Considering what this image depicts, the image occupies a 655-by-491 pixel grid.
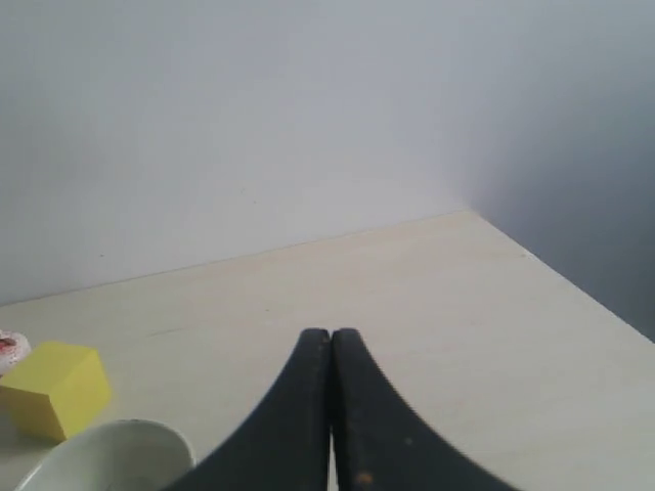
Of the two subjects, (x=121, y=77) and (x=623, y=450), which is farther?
(x=121, y=77)

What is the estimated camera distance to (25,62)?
545 mm

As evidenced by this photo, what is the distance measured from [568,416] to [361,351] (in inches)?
16.16

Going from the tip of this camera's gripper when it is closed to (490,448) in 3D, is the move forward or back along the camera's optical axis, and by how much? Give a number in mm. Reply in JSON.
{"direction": "forward", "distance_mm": 292}

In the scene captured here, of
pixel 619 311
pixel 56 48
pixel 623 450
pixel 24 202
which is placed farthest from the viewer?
pixel 619 311

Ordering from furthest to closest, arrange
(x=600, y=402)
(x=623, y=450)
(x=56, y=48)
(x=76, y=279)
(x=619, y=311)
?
1. (x=619, y=311)
2. (x=76, y=279)
3. (x=56, y=48)
4. (x=600, y=402)
5. (x=623, y=450)

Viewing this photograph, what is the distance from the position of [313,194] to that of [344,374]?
2.032ft

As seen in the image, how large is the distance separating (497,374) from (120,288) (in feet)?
1.563

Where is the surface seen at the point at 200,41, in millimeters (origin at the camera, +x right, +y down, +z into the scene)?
(-143, -210, 579)

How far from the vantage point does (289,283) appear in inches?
25.49

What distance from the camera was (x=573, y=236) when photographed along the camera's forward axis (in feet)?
2.862

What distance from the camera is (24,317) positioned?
0.629m

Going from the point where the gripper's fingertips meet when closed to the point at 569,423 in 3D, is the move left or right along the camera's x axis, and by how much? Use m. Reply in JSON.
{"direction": "right", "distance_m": 0.203}

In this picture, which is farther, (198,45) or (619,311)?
(619,311)

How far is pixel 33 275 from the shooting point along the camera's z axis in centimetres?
65.5

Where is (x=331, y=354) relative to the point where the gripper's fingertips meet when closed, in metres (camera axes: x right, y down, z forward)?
(-0.001, -0.008, -0.020)

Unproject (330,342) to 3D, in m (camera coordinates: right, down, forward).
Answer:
(0.001, 0.025, 0.107)

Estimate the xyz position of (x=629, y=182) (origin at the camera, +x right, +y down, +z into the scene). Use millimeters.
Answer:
(508, -72, 851)

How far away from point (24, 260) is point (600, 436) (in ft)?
2.160

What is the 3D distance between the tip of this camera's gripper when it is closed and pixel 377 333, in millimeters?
439

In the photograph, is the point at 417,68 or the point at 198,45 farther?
the point at 417,68

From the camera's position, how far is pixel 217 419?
460 mm

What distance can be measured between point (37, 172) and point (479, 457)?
1.832ft

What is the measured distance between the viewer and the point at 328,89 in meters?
0.643

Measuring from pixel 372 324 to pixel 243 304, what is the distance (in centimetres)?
16.3

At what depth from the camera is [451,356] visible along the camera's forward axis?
509 millimetres

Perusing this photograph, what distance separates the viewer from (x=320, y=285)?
0.637 m
